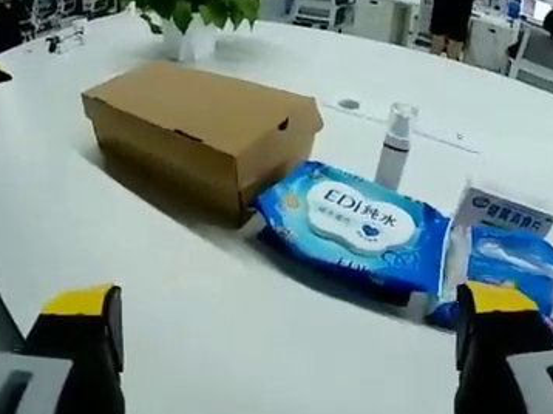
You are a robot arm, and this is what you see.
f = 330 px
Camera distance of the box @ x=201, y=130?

31.1 cm

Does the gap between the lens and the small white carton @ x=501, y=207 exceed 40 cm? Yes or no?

no

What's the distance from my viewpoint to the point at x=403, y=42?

285.6 cm

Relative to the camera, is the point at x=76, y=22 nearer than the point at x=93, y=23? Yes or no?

yes

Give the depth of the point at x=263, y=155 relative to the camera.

31.7 cm

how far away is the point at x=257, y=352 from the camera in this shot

24.0 cm

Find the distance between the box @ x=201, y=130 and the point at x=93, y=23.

159.8 cm

